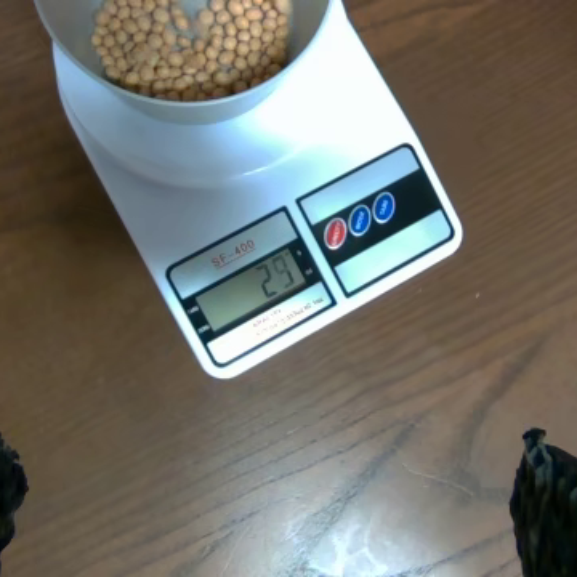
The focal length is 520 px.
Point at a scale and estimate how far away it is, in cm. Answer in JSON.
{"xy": [284, 207], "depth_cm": 25.9}
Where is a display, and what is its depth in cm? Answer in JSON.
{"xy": [273, 278], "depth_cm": 25.7}
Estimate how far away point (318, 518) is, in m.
0.26
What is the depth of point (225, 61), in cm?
23.1
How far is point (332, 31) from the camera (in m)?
0.26
